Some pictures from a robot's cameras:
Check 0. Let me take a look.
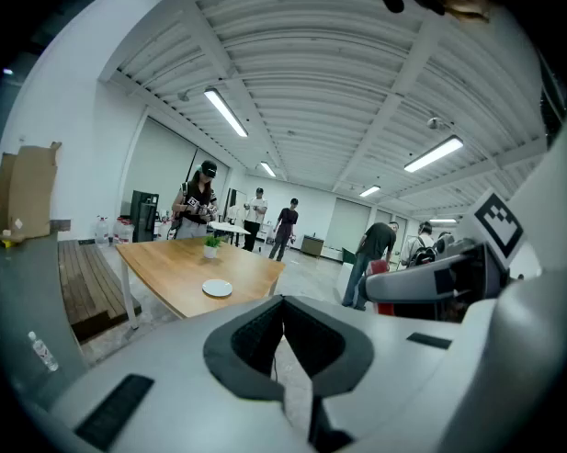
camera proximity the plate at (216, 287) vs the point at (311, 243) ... plate at (216, 287)
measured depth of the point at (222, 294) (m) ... 0.6
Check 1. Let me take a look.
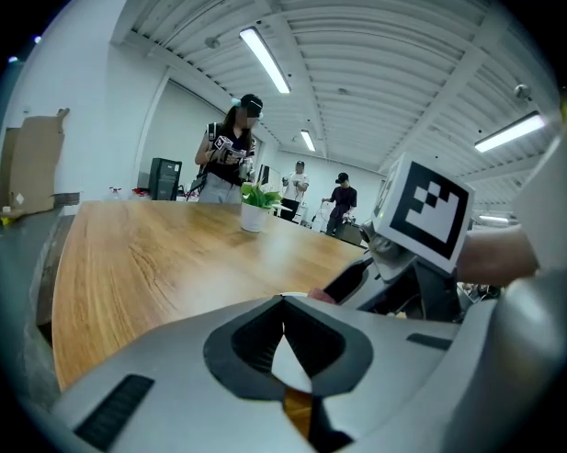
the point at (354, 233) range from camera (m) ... 4.1
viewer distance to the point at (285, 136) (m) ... 4.1
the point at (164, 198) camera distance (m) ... 1.9
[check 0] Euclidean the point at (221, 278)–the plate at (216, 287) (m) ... 0.1
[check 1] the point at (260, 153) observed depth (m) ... 4.4
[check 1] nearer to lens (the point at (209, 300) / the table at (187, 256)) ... point at (209, 300)
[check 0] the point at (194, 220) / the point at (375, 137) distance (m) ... 2.7
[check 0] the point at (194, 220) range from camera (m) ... 1.3
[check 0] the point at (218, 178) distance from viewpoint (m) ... 4.5
